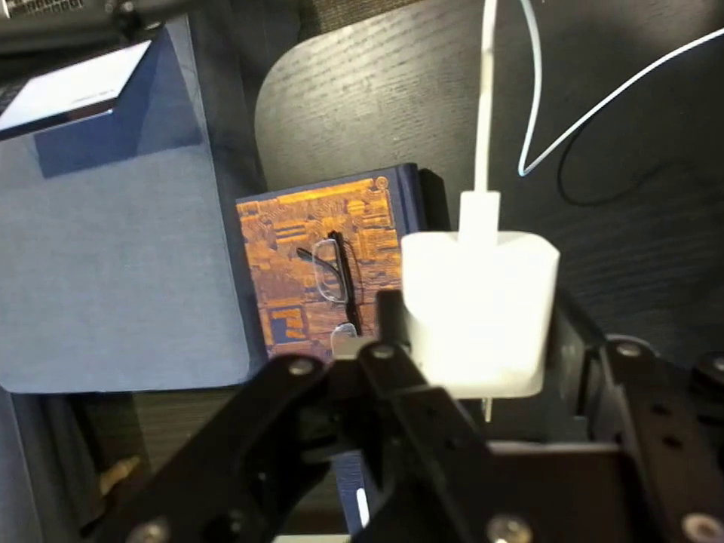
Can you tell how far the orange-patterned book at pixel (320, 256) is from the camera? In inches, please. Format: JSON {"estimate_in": 18.3}
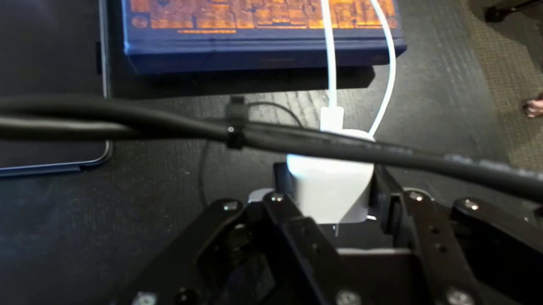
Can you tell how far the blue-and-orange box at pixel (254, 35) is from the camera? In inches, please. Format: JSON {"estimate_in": 10.1}
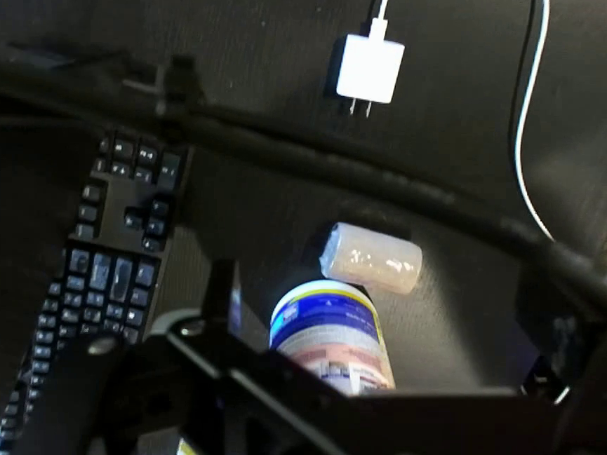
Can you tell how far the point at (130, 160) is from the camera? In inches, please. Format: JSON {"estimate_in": 15.6}
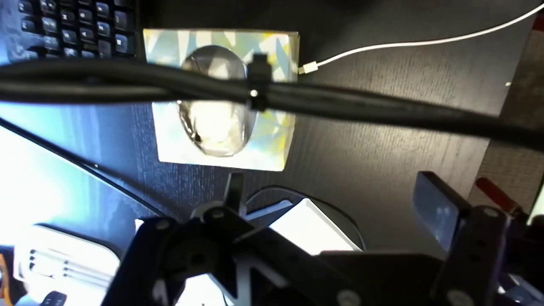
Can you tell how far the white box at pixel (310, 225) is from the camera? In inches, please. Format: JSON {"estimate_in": 16.4}
